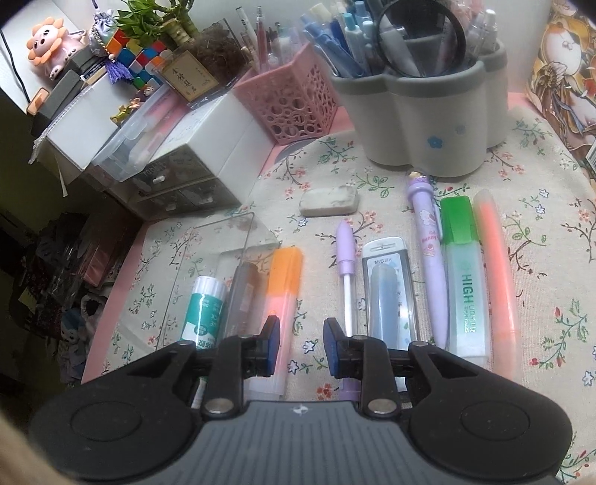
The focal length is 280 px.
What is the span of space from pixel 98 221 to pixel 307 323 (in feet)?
2.133

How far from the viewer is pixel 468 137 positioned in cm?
15.5

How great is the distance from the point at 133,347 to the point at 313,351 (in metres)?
0.224

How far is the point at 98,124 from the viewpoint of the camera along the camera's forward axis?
235 mm

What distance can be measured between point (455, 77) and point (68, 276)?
2.479 feet

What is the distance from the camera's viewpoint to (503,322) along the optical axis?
120mm

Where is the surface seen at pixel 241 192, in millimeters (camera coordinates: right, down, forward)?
(-63, -72, 288)

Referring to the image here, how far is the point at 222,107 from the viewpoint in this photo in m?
0.252

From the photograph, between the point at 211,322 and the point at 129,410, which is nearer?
the point at 129,410

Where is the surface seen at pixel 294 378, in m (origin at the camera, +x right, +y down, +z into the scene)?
(-0.004, 0.080, 0.175)

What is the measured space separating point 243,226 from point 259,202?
2.9 cm

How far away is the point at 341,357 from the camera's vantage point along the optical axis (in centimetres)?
9.3

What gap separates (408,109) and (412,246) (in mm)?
95

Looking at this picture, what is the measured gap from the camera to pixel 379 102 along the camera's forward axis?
16.8 centimetres

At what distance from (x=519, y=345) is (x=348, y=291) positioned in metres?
0.115

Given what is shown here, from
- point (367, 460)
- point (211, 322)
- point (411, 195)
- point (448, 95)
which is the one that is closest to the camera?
point (367, 460)

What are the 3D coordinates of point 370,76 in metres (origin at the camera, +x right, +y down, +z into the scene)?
(0.047, -0.123, 0.153)

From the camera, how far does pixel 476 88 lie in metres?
0.125

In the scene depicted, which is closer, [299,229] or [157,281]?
[299,229]

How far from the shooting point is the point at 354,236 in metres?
0.211

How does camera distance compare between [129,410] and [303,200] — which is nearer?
[129,410]

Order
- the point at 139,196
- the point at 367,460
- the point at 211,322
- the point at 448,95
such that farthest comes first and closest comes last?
the point at 139,196 → the point at 211,322 → the point at 448,95 → the point at 367,460

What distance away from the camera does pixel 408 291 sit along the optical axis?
6.46 inches
